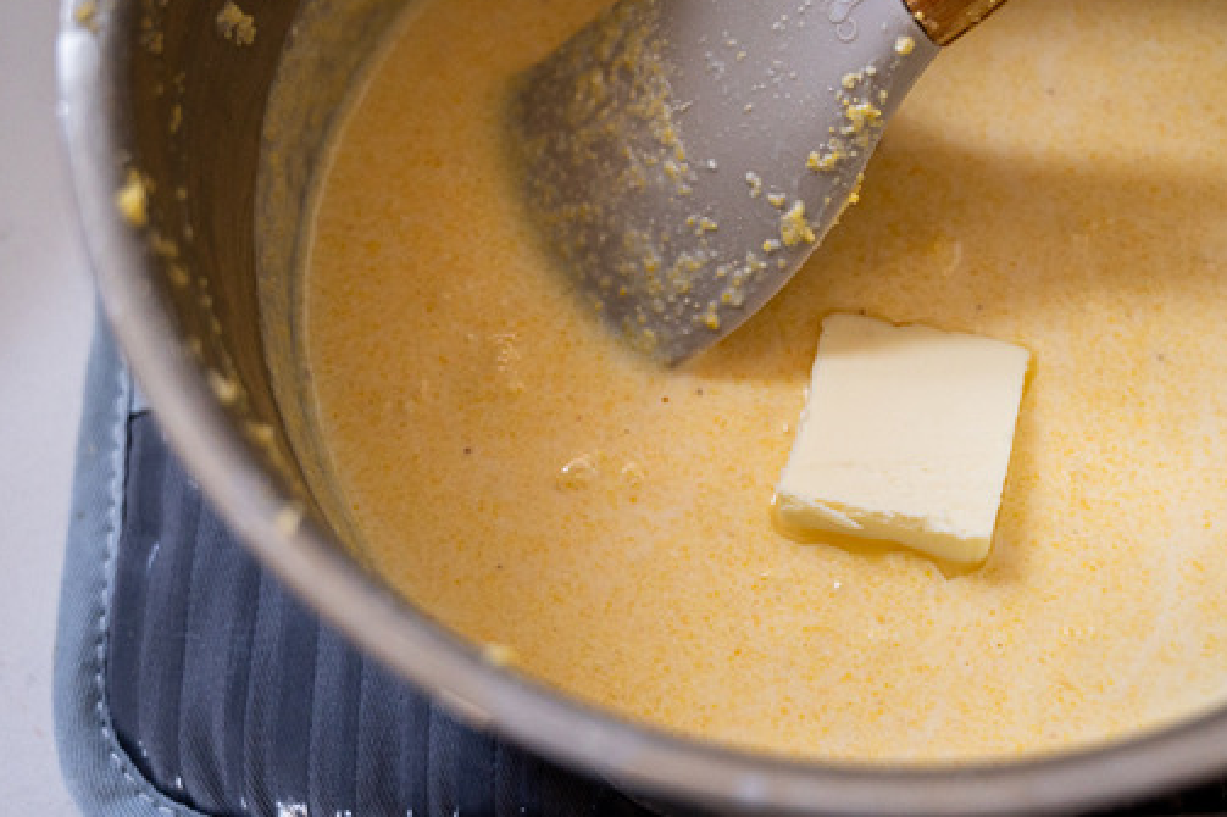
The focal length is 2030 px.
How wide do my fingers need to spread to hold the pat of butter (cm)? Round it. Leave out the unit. 3
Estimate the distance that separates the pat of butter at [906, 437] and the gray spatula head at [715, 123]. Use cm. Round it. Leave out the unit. 5
